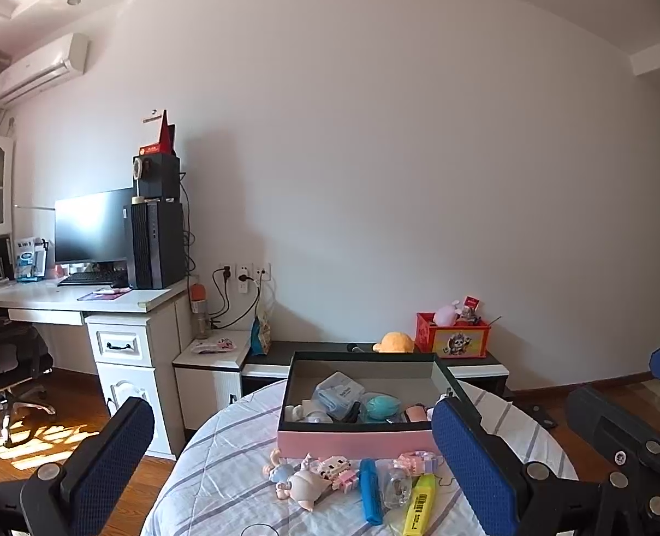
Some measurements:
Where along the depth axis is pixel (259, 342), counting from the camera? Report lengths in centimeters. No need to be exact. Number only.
143

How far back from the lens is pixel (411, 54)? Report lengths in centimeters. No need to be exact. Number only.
148

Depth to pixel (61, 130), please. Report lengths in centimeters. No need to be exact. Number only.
145

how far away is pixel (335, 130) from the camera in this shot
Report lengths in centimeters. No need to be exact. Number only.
153

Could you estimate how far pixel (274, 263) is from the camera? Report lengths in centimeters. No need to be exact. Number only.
159

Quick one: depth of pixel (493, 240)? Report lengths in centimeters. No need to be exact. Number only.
161

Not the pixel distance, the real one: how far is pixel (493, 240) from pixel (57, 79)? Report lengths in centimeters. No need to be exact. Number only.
275

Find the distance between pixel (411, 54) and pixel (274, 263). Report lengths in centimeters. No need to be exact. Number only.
132

